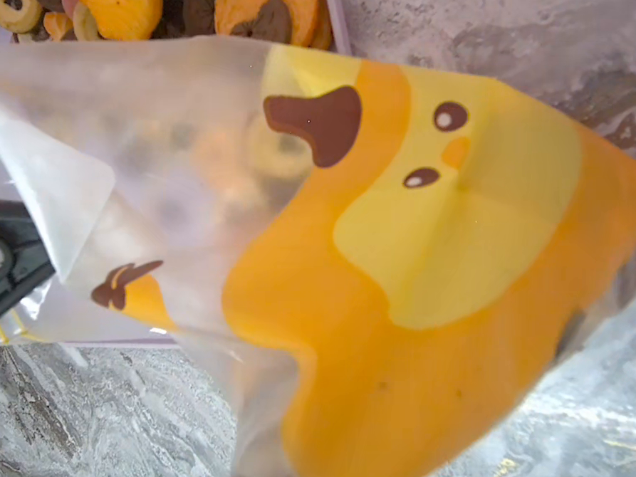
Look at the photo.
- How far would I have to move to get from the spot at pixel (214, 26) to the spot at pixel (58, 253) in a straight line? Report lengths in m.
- Best guess: 0.114 m.
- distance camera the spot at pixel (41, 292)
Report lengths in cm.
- About 13.1 cm.
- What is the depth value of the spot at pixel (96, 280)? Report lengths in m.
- Depth: 0.114 m.
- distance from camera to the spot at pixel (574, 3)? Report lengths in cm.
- I'd estimate 15.1 cm.
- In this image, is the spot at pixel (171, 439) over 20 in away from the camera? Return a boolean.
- False
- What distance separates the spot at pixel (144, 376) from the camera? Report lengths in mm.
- 294 mm.
